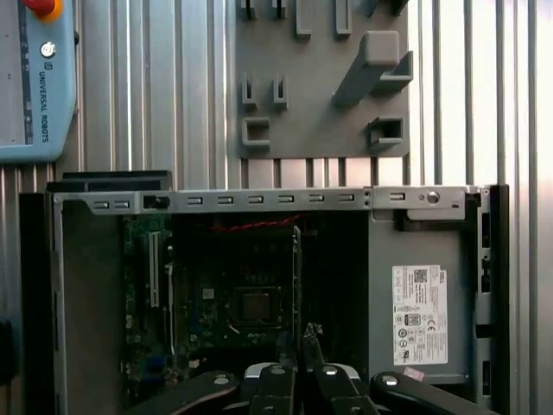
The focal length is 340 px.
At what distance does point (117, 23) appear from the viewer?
41.5cm

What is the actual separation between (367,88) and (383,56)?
0.077m

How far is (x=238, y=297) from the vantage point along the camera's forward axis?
0.402 metres

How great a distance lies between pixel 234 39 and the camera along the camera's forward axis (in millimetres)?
415

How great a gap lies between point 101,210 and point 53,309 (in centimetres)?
8.4

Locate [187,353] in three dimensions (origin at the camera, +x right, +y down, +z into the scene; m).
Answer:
(-0.105, 0.167, 0.405)

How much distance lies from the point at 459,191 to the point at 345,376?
0.192m

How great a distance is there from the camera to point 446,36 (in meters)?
0.417

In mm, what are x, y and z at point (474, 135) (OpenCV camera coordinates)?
(245, -94, 417)

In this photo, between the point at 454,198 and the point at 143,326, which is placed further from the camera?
the point at 143,326

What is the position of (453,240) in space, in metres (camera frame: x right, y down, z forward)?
(0.138, 0.022, 0.264)

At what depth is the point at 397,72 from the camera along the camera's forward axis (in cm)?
40.0

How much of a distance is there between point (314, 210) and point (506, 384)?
0.193 metres

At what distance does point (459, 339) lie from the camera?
0.265 metres

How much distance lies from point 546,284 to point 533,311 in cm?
3.7

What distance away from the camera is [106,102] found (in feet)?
1.365

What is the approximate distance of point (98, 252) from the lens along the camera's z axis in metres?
0.356

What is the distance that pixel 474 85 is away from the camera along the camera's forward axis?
0.416 meters

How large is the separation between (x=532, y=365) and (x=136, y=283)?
1.640ft

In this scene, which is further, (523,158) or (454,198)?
(523,158)

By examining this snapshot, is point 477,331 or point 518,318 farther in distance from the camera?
point 518,318
